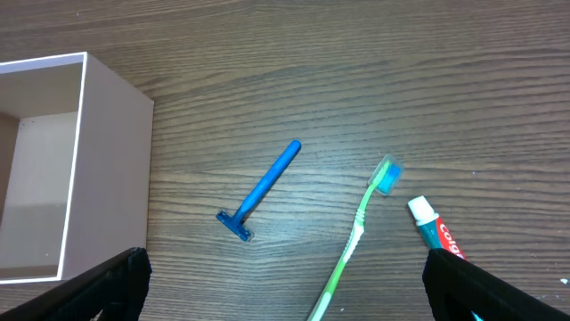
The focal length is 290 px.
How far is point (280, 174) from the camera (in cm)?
30.5
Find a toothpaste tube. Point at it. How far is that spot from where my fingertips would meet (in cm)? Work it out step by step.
Where the fingertips would meet: pixel (281, 265), depth ≈ 9.5 cm
Toothpaste tube: pixel (434, 231), depth ≈ 25.5 cm
Ahead = object depth − fingertip depth = 25.5 − 9.5 = 16.0 cm
Right of the fingertips ≈ 13.5 cm
Down from the fingertips ≈ 2.9 cm
Straight-line distance = √(ahead² + right² + down²) = √(16.0² + 13.5² + 2.9²) = 21.1 cm
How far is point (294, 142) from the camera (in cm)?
30.2
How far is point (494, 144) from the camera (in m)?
0.285
